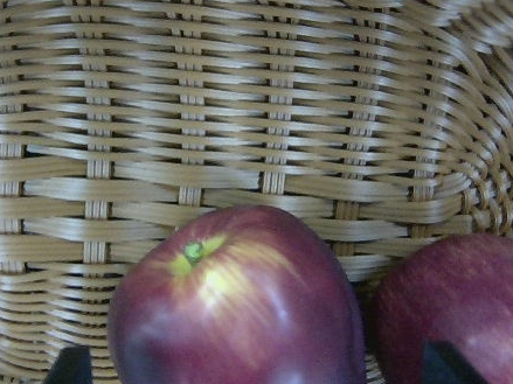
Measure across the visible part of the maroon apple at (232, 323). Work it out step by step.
True size ≈ 7.9 cm
Opposite edges: (109, 323), (361, 323)
Size in the image = 361 - 109 = 252 px
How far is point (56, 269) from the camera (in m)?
0.206
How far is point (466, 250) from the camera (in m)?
0.189
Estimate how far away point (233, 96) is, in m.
0.194
